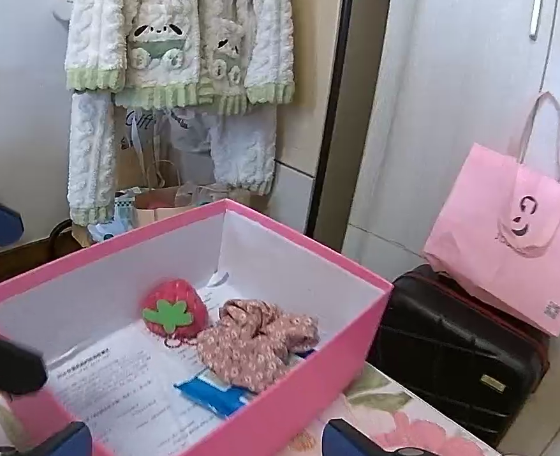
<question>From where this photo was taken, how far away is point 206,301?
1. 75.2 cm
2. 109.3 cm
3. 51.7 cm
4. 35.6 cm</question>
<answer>3</answer>
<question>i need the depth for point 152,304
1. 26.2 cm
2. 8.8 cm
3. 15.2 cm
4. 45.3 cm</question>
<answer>4</answer>
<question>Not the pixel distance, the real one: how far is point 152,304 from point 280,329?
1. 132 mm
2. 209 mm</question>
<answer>1</answer>
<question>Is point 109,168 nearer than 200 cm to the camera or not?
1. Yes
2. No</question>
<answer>1</answer>
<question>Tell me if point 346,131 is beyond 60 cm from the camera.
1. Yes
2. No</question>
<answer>1</answer>
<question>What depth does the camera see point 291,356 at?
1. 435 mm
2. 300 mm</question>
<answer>1</answer>
